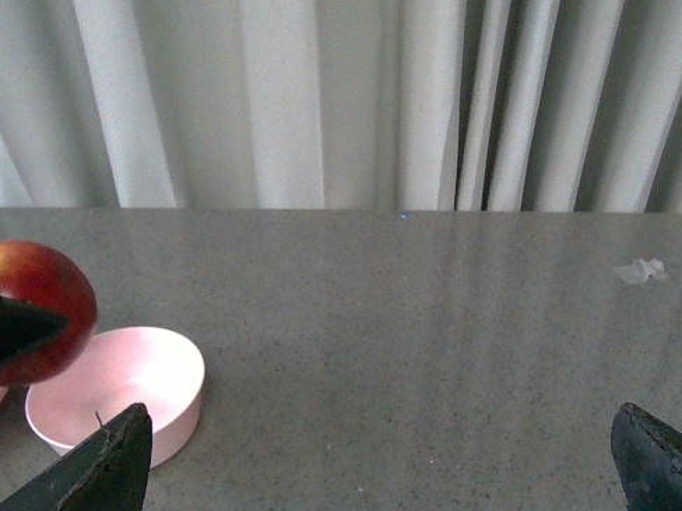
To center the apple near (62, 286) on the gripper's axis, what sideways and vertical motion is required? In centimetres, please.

Go 16.1 centimetres to the left and 8.1 centimetres down.

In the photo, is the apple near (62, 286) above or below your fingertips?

In the photo, the apple near (62, 286) is above the fingertips.

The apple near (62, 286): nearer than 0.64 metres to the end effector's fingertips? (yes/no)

yes

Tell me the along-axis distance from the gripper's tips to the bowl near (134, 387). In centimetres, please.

26.4 centimetres from the fingertips.

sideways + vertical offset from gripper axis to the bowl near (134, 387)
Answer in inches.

To center the bowl near (134, 387) on the tool axis, the gripper moves 6.6 inches to the left and 8.3 inches down.

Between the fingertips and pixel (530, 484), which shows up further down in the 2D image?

Pixel (530, 484) is further down in the 2D image.

